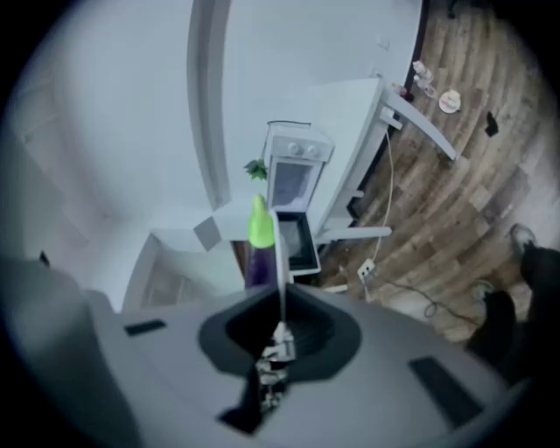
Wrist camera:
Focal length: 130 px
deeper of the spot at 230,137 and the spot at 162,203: The spot at 162,203
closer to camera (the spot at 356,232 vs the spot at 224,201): The spot at 356,232
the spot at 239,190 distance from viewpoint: 112 cm
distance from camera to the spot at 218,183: 104 cm
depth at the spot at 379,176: 96 cm
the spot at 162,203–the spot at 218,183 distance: 55 cm
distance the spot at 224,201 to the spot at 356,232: 113 cm
